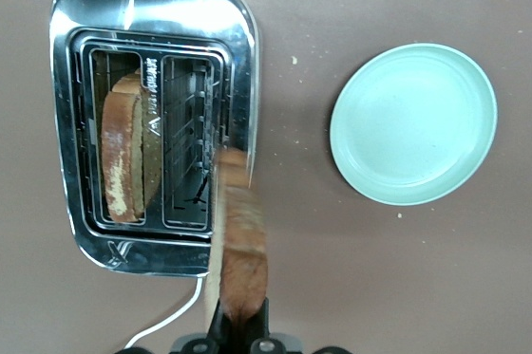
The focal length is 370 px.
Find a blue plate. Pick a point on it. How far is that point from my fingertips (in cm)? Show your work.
Where the fingertips would meet: pixel (242, 317), depth ≈ 16.4 cm
Blue plate: pixel (412, 127), depth ≈ 45.9 cm
Ahead = object depth - fingertip depth = 45.9 - 16.4 = 29.5 cm
Right of the fingertips ≈ 19.5 cm
Down from the fingertips ≈ -12.6 cm
Distance = √(ahead² + right² + down²) = √(29.5² + 19.5² + (-12.6)²) = 37.5 cm
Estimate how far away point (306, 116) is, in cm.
46.1
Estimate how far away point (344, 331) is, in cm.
58.2
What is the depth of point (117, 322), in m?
0.58
